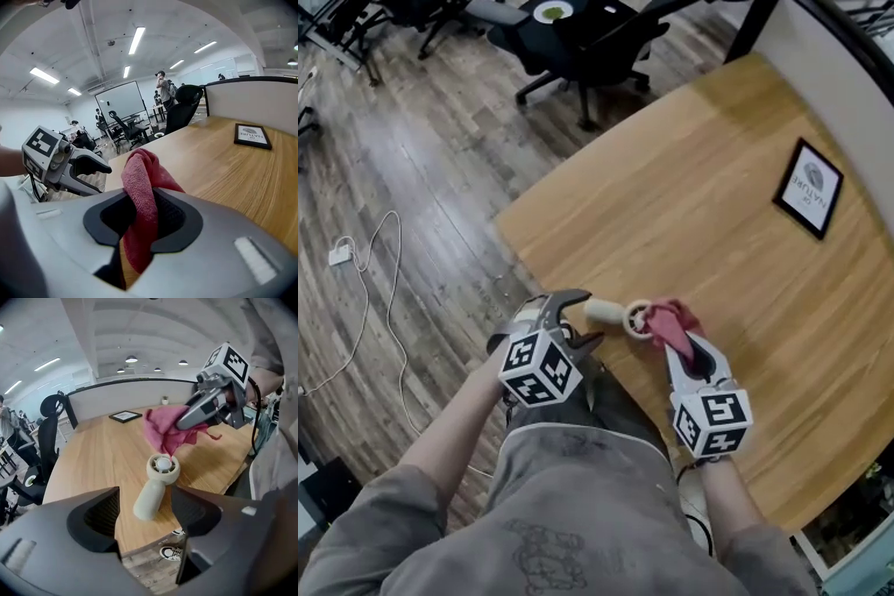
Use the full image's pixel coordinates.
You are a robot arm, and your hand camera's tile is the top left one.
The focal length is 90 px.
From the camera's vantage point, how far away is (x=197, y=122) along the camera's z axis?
54.9 cm

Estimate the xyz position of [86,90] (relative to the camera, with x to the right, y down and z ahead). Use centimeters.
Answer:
(-353.8, -330.8, 373.5)

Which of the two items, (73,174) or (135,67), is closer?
(73,174)

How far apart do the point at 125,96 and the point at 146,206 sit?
2633 millimetres

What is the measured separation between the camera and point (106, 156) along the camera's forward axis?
258.1cm

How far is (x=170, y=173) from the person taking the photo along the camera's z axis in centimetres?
26.4

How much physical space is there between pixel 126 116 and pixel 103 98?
31.66 inches

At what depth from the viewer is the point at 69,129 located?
3.97m

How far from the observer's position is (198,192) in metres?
0.18

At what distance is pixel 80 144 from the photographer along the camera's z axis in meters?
2.11

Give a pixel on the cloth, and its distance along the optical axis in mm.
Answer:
[141, 191], 88 mm

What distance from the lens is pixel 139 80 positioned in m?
4.23

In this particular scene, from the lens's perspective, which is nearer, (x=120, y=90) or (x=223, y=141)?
(x=223, y=141)

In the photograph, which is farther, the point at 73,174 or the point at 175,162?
the point at 175,162

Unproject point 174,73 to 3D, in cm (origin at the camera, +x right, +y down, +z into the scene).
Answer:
(174.0, -503.5, 466.4)

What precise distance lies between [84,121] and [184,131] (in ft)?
18.87

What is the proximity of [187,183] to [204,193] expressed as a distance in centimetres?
5.2

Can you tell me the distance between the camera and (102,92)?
192.7 centimetres
